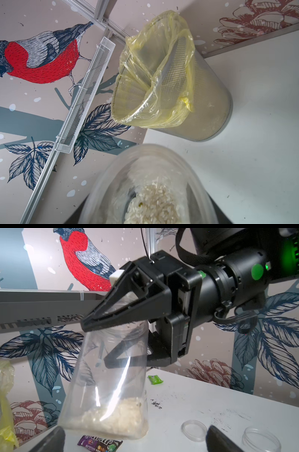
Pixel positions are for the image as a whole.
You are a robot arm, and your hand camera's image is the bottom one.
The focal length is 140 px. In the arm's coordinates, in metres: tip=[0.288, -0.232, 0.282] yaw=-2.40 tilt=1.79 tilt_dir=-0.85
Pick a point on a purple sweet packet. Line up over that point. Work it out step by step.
Purple sweet packet: at (100, 446)
Going straight down, the gripper lands at: (134, 437)
Error right in the picture ≈ -0.115 m
Error up in the picture ≈ 0.237 m (measured parallel to the ground, though from here the point appears below the landing spot)
Picture right, in the arm's axes = (cos(yaw), sin(yaw)) = (cos(-2.40), sin(-2.40)) = (-0.737, -0.675)
Picture up, in the arm's axes = (-sin(yaw), cos(yaw)) = (0.675, -0.737)
Move = error right × picture right + error up × picture up = -0.115 × (-0.737, -0.675) + 0.237 × (0.675, -0.737) = (0.245, -0.097) m
Goal = tip + move = (0.288, -0.232) + (0.245, -0.097) = (0.533, -0.329) m
Distance to move = √(0.245² + (-0.097)²) = 0.264 m
Already lined up (within 0.02 m)? 0.264 ≥ 0.02, so no
